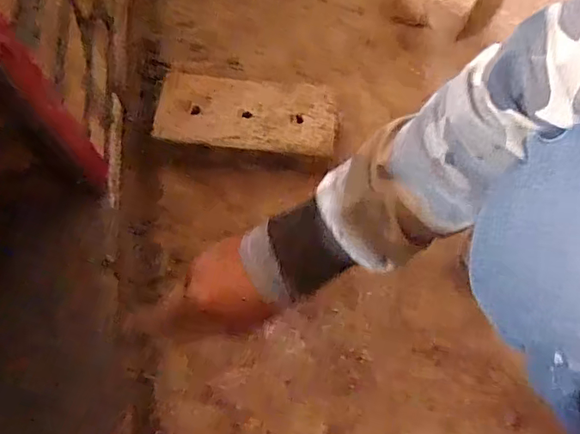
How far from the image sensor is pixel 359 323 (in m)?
0.59

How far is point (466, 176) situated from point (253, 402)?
354 millimetres

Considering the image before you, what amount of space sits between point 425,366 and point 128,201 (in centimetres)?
40.5

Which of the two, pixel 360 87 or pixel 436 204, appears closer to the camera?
pixel 436 204

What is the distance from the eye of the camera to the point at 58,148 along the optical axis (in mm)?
466

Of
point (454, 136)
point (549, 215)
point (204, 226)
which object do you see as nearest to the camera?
point (549, 215)

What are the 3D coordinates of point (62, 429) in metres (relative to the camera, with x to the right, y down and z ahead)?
(-0.243, 0.227, 0.535)

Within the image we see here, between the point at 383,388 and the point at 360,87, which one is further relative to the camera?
the point at 360,87

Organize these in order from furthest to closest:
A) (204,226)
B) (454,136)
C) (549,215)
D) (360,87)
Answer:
(360,87), (204,226), (454,136), (549,215)

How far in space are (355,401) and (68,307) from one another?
34.7 cm

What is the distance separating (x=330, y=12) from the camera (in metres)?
0.82

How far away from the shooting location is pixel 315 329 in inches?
23.29

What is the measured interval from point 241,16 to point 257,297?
0.56m

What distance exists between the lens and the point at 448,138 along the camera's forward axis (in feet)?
1.15

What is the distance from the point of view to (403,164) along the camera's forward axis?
0.36 metres

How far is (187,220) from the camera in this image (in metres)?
0.65

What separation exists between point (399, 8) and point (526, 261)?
0.63 meters

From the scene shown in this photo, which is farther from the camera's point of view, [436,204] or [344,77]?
[344,77]

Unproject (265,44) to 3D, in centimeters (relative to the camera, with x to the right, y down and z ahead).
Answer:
(-3.8, -27.1, 79.4)

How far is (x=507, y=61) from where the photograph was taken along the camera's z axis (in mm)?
305

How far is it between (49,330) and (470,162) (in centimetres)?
49.4

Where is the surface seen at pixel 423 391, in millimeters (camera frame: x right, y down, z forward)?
(145, 190, 556)

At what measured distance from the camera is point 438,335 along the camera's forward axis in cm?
57.5
